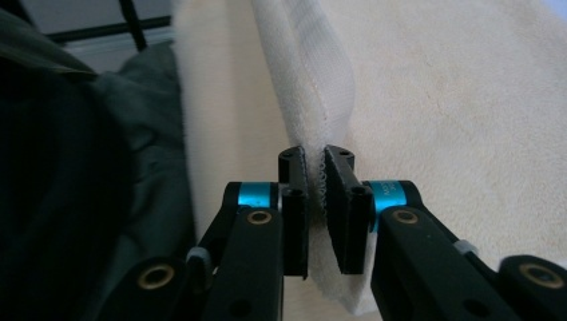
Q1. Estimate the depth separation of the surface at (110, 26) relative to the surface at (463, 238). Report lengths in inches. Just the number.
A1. 39.5

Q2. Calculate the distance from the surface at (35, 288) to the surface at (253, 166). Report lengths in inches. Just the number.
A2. 6.3

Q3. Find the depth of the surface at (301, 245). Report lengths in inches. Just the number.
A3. 3.3

